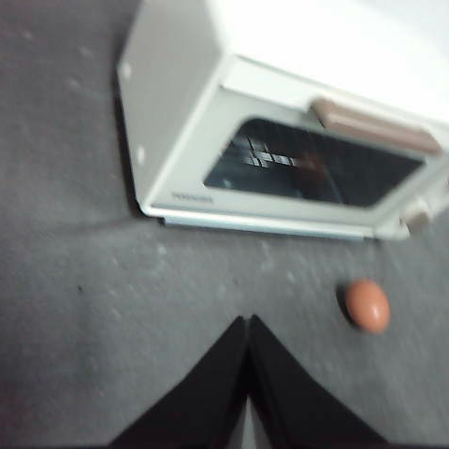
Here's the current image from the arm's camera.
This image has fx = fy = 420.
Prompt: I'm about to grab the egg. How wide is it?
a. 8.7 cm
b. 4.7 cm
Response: b

